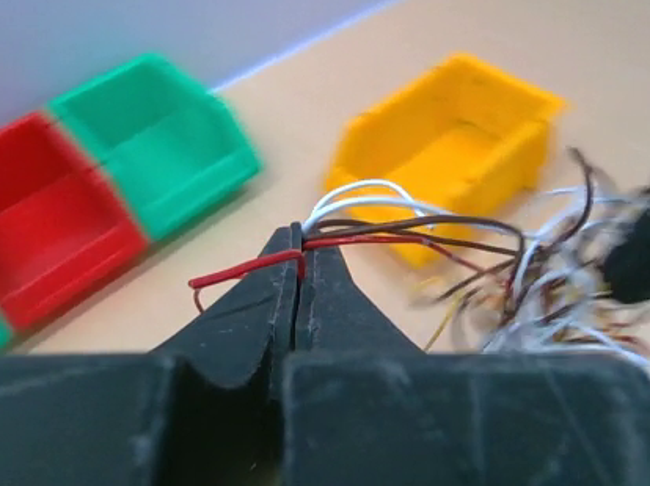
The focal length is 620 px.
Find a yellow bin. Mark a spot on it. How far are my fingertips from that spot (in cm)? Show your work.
Where the fingertips would meet: at (306, 242), depth ≈ 14.9 cm
Yellow bin: at (460, 138), depth ≈ 58.3 cm
Forward = object depth − fingertip depth = 58.3 − 14.9 = 43.4 cm
Right of the fingertips ≈ 12.9 cm
Down from the fingertips ≈ -5.1 cm
Distance = √(forward² + right² + down²) = √(43.4² + 12.9² + (-5.1)²) = 45.6 cm
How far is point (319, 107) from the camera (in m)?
0.650
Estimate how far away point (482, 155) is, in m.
0.563
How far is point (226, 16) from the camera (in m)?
0.665
